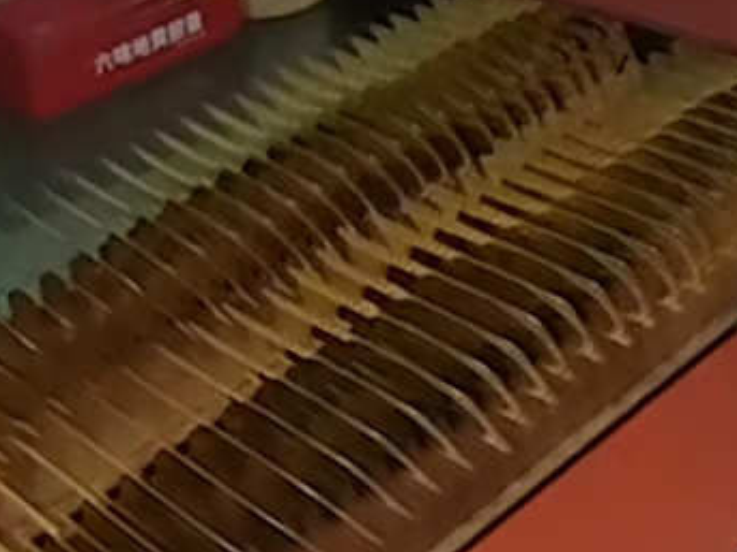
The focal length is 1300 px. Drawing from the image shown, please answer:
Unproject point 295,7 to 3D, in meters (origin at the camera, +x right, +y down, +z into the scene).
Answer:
(-0.051, -0.186, 0.897)

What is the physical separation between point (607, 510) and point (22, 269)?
0.312 meters

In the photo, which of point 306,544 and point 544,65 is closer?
point 306,544

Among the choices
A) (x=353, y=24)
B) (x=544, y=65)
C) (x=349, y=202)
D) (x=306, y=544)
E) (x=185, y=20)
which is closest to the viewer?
(x=306, y=544)

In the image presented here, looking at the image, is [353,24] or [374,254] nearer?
[374,254]

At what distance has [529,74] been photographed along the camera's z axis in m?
0.569

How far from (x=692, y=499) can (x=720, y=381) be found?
0.048 metres

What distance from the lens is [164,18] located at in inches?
31.72

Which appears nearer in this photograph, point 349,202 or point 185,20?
point 349,202

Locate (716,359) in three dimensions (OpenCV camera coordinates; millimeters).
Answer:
(139, 33, 537)

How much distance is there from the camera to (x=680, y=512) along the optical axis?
1.761ft

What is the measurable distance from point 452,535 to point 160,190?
11.83 inches

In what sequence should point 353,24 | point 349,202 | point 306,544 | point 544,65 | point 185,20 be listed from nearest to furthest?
point 306,544 < point 349,202 < point 544,65 < point 185,20 < point 353,24

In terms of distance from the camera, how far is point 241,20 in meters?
0.864

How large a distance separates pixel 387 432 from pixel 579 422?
2.75 inches

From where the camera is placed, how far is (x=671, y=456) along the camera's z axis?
53.8 centimetres

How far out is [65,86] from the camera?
0.759m

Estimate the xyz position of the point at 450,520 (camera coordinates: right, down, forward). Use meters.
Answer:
(0.028, 0.083, 0.451)

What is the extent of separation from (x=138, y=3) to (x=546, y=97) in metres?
0.328

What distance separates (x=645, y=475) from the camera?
0.540 m

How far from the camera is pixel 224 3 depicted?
847mm

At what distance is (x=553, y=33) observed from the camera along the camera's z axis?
600 millimetres

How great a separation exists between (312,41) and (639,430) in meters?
0.469
